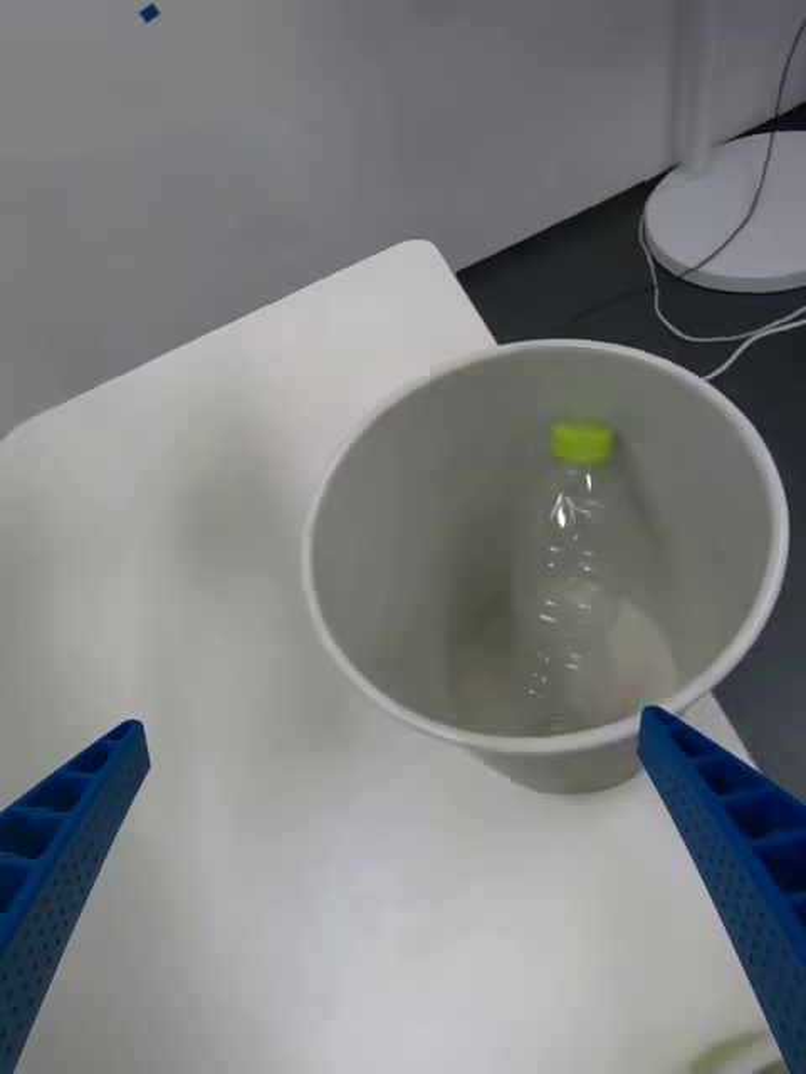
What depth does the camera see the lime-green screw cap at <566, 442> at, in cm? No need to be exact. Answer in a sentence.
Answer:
The lime-green screw cap at <566, 442> sits 35 cm from the camera.
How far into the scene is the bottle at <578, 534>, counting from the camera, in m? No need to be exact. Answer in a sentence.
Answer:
The bottle at <578, 534> is at a depth of 0.45 m.
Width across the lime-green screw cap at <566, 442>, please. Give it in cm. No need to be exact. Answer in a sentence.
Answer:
The true width of the lime-green screw cap at <566, 442> is 3 cm.
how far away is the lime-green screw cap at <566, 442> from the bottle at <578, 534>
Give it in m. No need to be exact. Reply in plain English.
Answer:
Straight-line distance, the bottle at <578, 534> to the lime-green screw cap at <566, 442>: 0.11 m.
